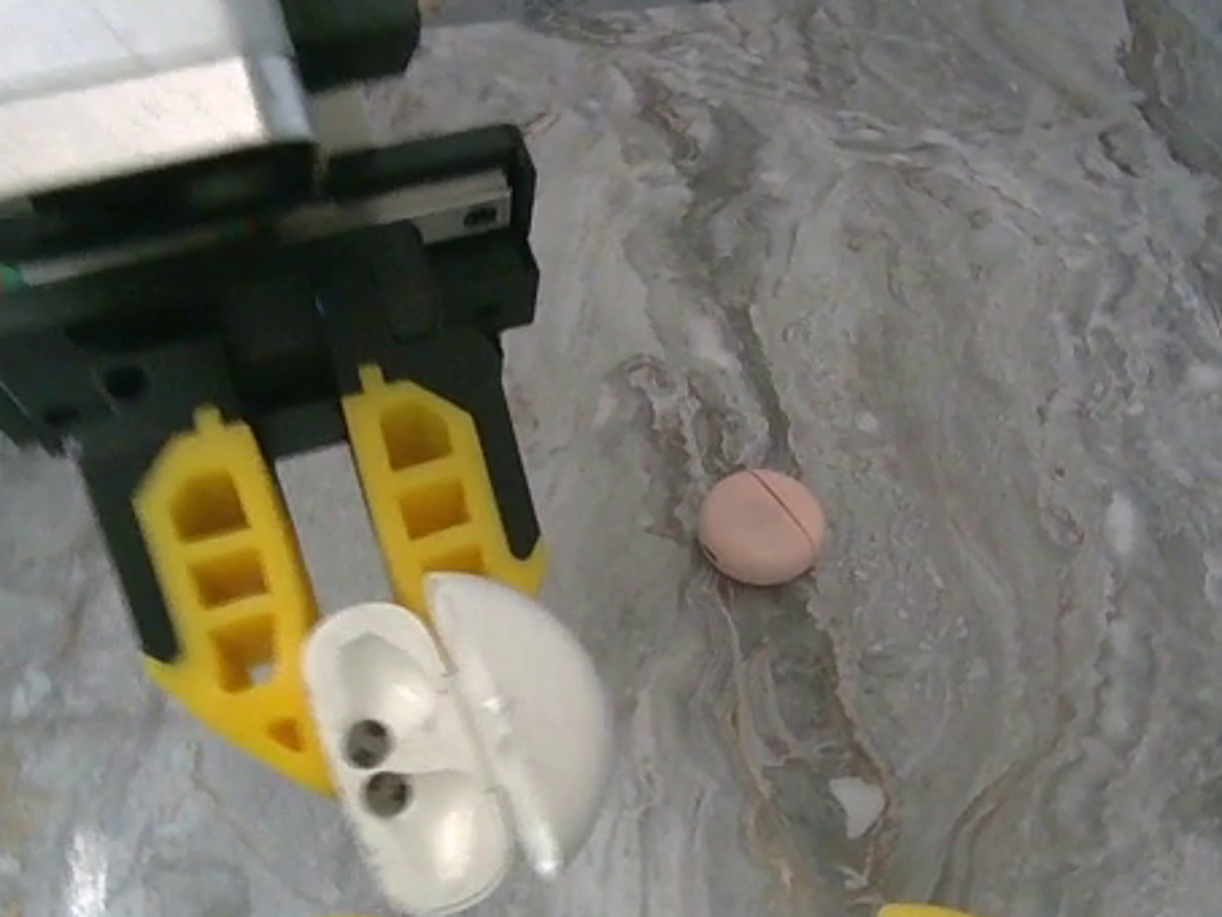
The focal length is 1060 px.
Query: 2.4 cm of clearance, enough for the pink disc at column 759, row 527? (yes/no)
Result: no
